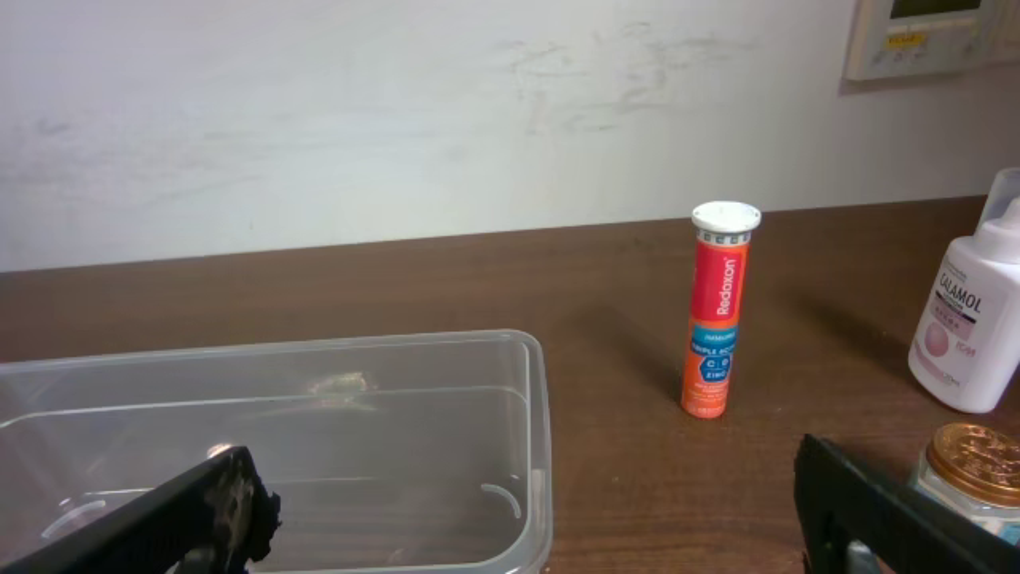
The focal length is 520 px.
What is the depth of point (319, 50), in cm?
55.4
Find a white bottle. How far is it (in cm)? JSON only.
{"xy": [965, 348], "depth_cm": 30.1}
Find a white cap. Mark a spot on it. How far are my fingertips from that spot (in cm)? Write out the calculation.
Where the fingertips would meet: at (504, 475), depth ~ 9.5 cm
White cap: at (721, 216), depth ~ 27.5 cm
Ahead = object depth - fingertip depth = 27.5 - 9.5 = 18.0 cm
Right of the fingertips ~ 11.5 cm
Down from the fingertips ~ -7.2 cm
Straight-line distance = sqrt(ahead**2 + right**2 + down**2) = sqrt(18.0**2 + 11.5**2 + (-7.2)**2) = 22.5 cm
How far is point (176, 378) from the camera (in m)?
0.281
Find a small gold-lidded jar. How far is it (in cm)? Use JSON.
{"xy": [968, 467], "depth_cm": 22.5}
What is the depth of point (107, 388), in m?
0.287
